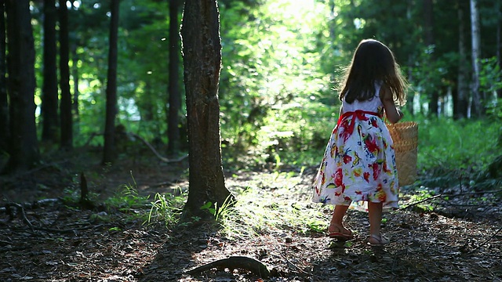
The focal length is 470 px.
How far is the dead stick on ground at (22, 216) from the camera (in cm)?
505.1
